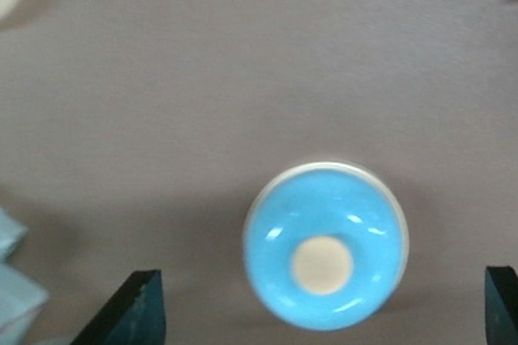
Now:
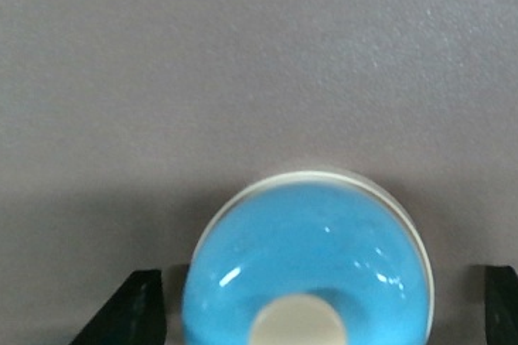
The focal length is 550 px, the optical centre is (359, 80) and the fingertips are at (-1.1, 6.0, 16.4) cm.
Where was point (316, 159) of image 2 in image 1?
[329, 153]
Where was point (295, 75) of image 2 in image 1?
[313, 97]
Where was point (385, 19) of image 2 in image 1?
[374, 58]
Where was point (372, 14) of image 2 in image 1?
[365, 55]
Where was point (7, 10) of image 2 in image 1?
[117, 55]
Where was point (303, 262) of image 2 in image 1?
[323, 218]
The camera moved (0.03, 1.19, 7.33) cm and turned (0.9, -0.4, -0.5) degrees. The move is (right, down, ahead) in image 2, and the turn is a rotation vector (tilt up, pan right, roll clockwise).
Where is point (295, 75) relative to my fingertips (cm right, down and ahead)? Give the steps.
Match in image 1: (313, 97)
Lens distortion: small
Without the rotation = (313, 97) rotated by (-0.9, 0.4, 0.5) degrees = (317, 105)
Shift in y = 105 - 75 = 30 px
Pixels from centre = 105 - 80 = 25 px
Depth = (focal length × move down - pixels from centre × move ahead) / shift = (550 × 1.19 - 25 × 7.33) / 30 = (654.5 - 183.25) / 30 = 471.25 / 30 = 15.7 cm
Right of the camera = (x - centre x) × depth / focal length = (295 - 359) × 15.7 / 550 = -1.8 cm
Down from the camera = (y - centre y) × depth / focal length = (75 - 80) × 15.7 / 550 = -0.1 cm
Offset = (right, down, depth) - fingertips = (-1.8, -0.1, 15.7) - (-1.1, 6.0, 16.4) = (-0.7, -6.1, -0.7) cm
Between the fingers? no
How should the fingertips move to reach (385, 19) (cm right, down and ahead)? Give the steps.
Match in image 1: (374, 58)
Lens distortion: small
Without the rotation = (374, 58) rotated by (-0.9, 0.4, 0.5) degrees = (378, 67)
Shift in y = 67 - 19 = 48 px
Pixels from centre = 67 - 80 = -13 px
Depth = (focal length × move down - pixels from centre × move ahead) / shift = (550 × 1.19 - (-13) × 7.33) / 48 = (654.5 - (-95.29)) / 48 = 749.79 / 48 = 15.6 cm
Right of the camera = (x - centre x) × depth / focal length = (385 - 359) × 15.6 / 550 = 0.7 cm
Down from the camera = (y - centre y) × depth / focal length = (19 - 80) × 15.6 / 550 = -1.7 cm
Offset = (right, down, depth) - fingertips = (0.7, -1.7, 15.6) - (-1.1, 6.0, 16.4) = (1.8, -7.7, -0.8) cm
Between the fingers? no
